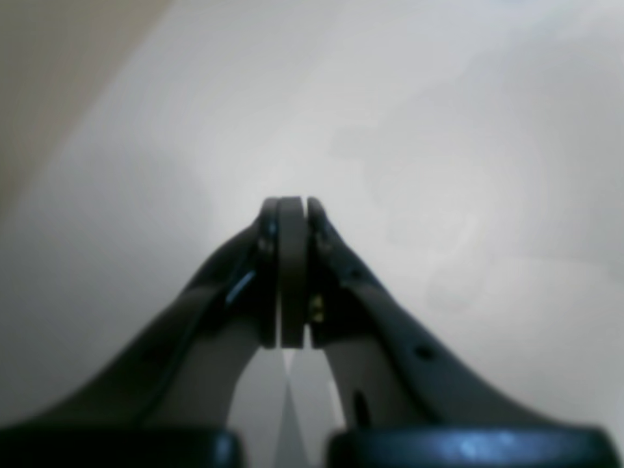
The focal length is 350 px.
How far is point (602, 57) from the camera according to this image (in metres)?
0.17

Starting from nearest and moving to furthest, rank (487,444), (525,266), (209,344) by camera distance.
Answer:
(487,444)
(209,344)
(525,266)

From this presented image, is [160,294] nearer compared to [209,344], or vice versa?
[209,344]

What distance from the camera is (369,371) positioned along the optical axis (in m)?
0.07

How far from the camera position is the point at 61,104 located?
192 mm

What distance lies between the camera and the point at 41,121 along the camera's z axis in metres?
0.19

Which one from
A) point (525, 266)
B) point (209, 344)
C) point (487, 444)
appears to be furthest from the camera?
point (525, 266)

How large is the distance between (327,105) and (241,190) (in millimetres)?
60

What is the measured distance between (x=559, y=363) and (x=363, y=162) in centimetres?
11.4

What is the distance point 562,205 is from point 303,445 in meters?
0.15

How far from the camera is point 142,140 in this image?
7.18 inches

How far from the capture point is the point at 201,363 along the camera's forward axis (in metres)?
0.07

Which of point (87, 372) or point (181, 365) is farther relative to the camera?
point (87, 372)

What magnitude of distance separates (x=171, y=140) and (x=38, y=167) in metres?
0.08

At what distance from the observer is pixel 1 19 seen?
0.692ft

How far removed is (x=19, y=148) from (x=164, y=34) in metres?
0.10

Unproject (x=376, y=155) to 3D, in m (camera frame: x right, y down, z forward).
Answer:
(0.030, -0.037, 0.169)

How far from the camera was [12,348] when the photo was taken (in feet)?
0.53

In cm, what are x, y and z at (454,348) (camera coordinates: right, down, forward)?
(5.8, 4.7, 14.7)

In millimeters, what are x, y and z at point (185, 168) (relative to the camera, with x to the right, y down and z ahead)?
(-64, -33, 176)

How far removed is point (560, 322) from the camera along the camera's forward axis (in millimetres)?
146
